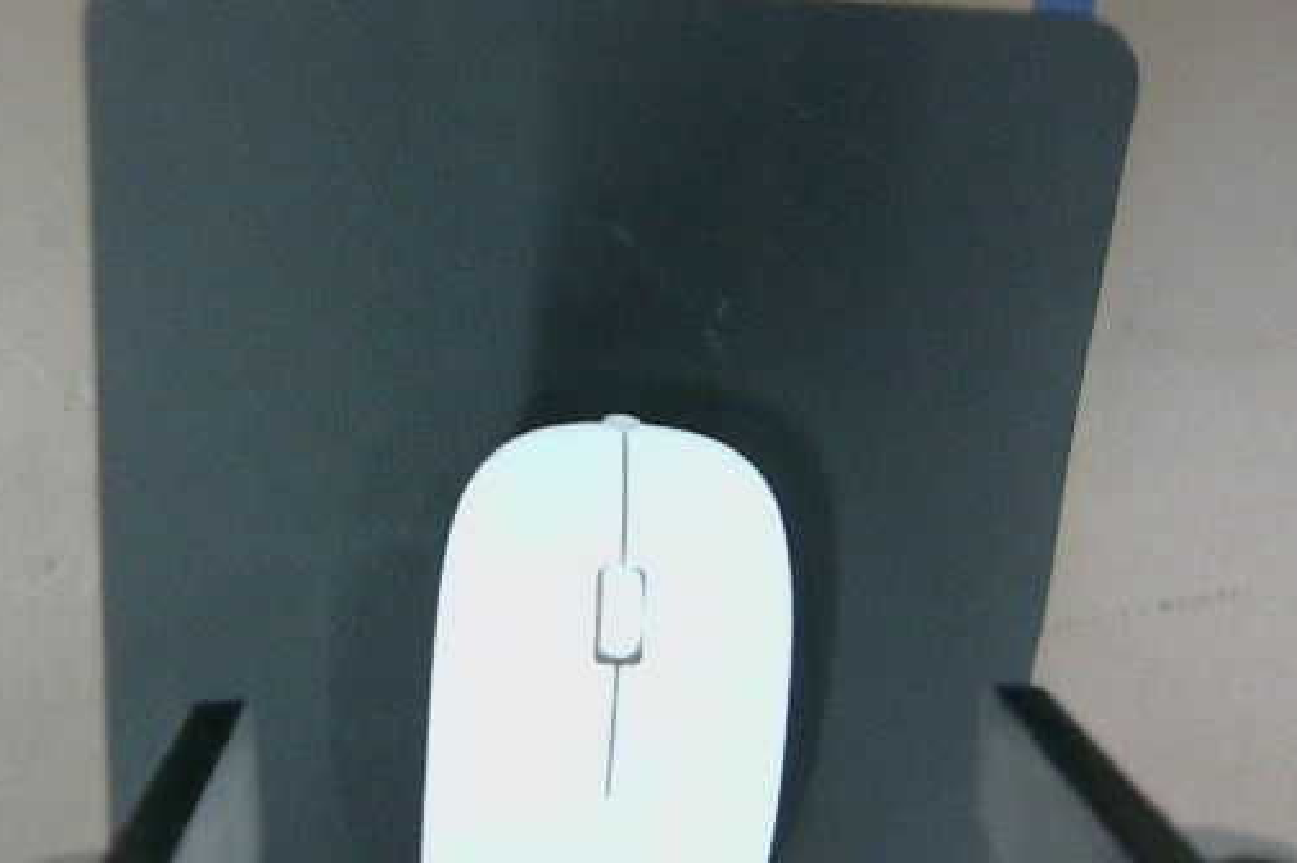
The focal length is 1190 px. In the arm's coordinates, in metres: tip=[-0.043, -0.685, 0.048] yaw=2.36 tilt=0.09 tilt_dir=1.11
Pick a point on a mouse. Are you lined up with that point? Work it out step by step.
Mouse: pixel (612, 661)
Going straight down, the gripper lands at: (595, 637)
Gap right in the picture ≈ 0.004 m
Gap up in the picture ≈ -0.004 m
Picture right, in the arm's axes = (cos(yaw), sin(yaw)) = (cos(2.36), sin(2.36)) = (-0.710, 0.704)
Picture up, in the arm's axes = (-sin(yaw), cos(yaw)) = (-0.704, -0.710)
Move = gap right × picture right + gap up × picture up = 0.004 × (-0.710, 0.704) + (-0.004) × (-0.704, -0.710) = (0.000, 0.006) m
New position = tip + move = (-0.043, -0.685) + (0.000, 0.006) = (-0.043, -0.679) m
Length of the move = √(0.000² + 0.006²) = 0.006 m
Lined up (within 0.02 m)? 0.006 < 0.02, so yes
